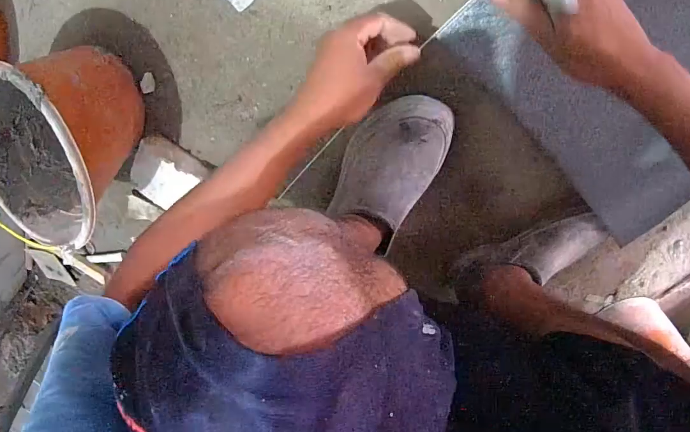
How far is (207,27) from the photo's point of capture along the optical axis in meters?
0.432

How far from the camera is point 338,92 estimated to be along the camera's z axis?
30.5cm

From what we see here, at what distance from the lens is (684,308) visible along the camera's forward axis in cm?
57.3

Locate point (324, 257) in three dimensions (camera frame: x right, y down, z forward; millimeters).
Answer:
(-8, 16, 154)

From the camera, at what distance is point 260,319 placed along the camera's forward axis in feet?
0.388

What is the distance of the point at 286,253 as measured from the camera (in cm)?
14.7

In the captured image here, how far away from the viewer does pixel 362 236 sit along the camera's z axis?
48.4 cm

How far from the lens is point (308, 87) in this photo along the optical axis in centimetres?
31.3

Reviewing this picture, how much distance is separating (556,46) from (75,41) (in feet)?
2.093

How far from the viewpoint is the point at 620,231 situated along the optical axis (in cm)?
44.1

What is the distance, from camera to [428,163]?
0.443 meters

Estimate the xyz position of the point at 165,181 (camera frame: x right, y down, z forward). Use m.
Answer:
(-0.270, -0.050, 0.542)

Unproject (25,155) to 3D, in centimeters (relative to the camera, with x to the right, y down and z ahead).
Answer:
(-52.5, -9.4, 47.7)
